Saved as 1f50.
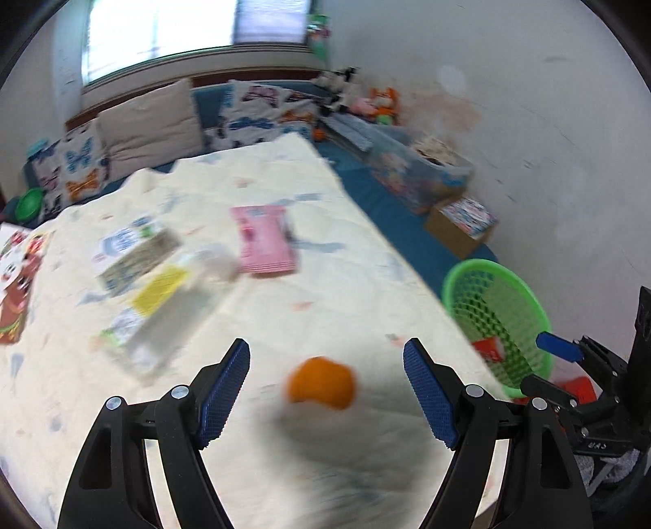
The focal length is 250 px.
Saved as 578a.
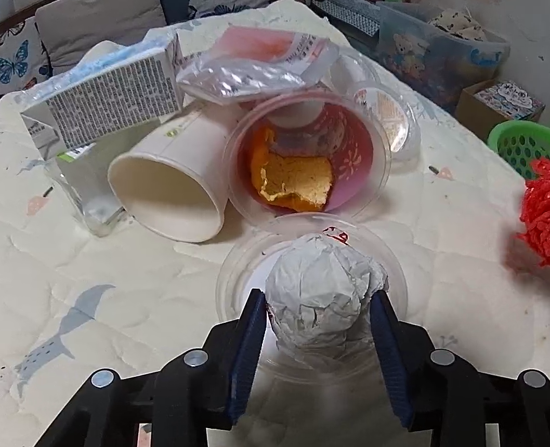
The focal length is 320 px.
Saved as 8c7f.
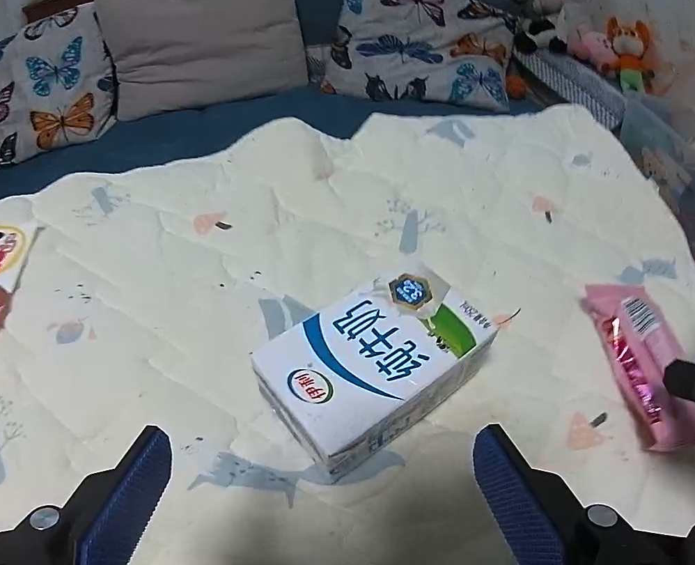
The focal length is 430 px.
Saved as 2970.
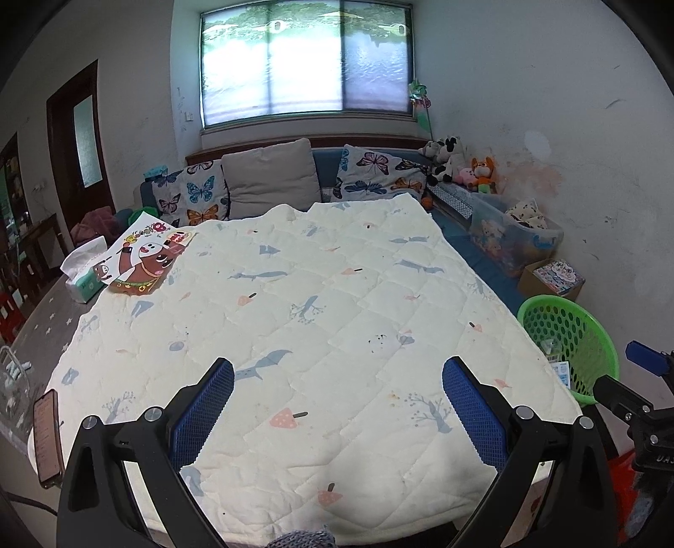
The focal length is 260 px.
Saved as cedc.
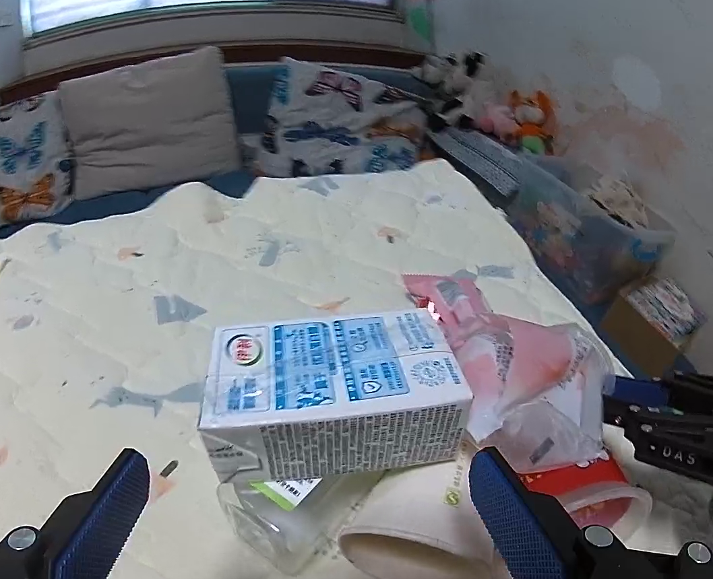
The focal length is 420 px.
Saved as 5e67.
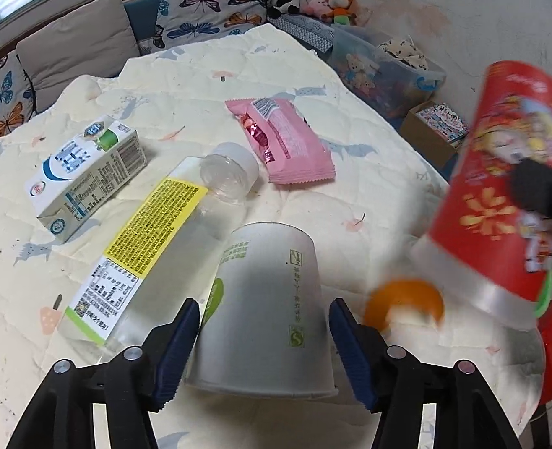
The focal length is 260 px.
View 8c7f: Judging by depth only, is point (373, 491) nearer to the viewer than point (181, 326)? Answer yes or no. Yes.
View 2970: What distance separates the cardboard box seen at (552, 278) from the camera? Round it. ~77cm.
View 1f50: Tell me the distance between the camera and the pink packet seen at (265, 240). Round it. ~27cm.
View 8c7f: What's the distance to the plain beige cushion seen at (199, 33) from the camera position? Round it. ~105cm.
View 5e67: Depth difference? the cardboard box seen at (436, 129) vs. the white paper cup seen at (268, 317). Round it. ~65cm.
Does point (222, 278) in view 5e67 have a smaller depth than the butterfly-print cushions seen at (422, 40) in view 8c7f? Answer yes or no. Yes.
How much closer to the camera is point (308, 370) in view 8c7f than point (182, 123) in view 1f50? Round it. 82cm.
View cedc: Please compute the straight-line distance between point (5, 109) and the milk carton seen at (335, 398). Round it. ~162cm.
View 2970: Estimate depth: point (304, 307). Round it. ~36cm.
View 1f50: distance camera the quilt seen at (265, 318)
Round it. ~25cm.
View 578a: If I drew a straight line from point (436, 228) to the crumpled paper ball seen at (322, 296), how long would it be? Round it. ~13cm.
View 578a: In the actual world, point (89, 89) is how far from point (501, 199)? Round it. ~30cm.
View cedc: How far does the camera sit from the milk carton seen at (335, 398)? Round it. ~15cm.
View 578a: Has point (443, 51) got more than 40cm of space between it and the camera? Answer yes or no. Yes.
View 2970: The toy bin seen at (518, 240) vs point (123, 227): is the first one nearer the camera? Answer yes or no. Yes.
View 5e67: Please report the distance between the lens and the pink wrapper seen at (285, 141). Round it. ~20cm.
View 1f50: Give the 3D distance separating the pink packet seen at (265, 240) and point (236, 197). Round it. ~15cm.
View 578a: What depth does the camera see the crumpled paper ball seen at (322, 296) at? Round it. ~11cm.
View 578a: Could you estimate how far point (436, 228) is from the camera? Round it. ~19cm.
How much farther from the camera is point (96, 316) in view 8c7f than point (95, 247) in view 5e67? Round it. 8cm.
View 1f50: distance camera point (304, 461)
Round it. ~16cm.
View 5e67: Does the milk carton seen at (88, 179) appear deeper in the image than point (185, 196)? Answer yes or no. Yes.
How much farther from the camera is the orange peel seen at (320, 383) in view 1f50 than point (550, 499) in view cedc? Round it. 11cm.
